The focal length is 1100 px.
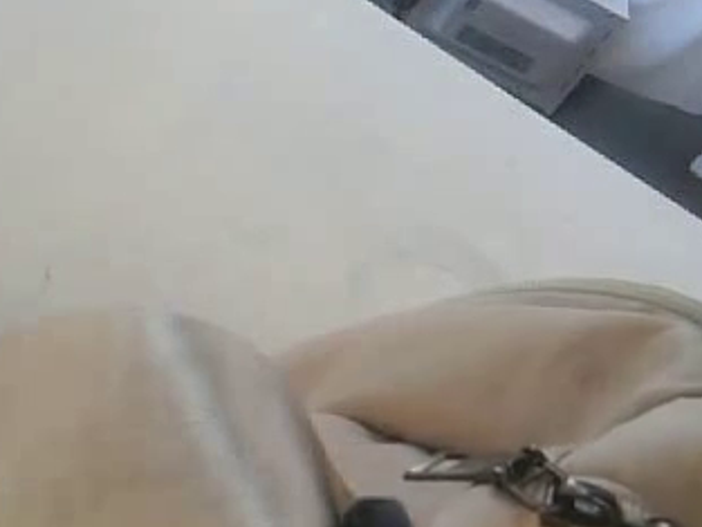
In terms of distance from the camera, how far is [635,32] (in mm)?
2036

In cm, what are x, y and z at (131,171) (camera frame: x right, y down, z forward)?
(-9.2, -3.8, 46.0)

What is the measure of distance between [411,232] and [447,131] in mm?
86

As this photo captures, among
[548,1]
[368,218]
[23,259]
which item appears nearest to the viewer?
[23,259]

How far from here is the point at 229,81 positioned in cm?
52.5

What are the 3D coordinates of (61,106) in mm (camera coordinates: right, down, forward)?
(-122, -66, 466)

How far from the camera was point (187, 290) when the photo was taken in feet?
1.414

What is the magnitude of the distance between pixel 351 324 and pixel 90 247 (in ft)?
0.363

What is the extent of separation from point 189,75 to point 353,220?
10.4cm

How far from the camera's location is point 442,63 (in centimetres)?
61.3

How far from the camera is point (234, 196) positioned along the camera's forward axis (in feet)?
1.562

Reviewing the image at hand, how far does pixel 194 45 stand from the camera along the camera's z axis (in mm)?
531

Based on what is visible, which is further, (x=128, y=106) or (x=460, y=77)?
(x=460, y=77)

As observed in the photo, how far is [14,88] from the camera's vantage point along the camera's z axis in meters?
0.461

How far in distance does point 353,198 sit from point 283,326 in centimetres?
9.2

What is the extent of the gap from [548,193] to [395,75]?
4.01 inches

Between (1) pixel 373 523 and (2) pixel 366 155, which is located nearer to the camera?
(1) pixel 373 523

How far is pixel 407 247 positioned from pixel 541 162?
12.6 centimetres

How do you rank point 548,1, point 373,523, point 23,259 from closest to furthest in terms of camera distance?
point 373,523, point 23,259, point 548,1

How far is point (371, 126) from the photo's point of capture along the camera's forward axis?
549 millimetres

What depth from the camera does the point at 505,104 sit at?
614 mm

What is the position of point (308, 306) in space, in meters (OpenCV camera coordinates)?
(-0.018, 0.018, 0.454)

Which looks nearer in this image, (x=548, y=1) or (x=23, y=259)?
(x=23, y=259)
